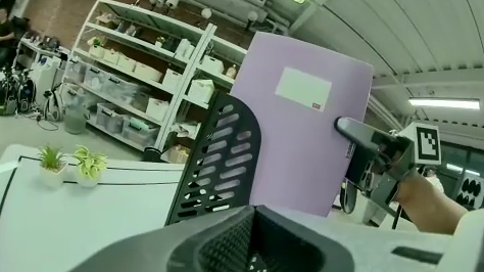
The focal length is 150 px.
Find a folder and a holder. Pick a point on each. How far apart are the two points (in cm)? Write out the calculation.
Folder: at (304, 141), depth ≈ 23.9 cm
Holder: at (220, 161), depth ≈ 25.4 cm
Offset across the image ≈ 14.2 cm
Depth offset = 25.4 − 23.9 = 1.5 cm
Straight-line distance = √(offset across the image² + depth offset²) = √(14.2² + 1.5²) = 14.3 cm
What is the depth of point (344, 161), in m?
0.223
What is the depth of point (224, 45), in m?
1.952
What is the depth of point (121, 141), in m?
1.957
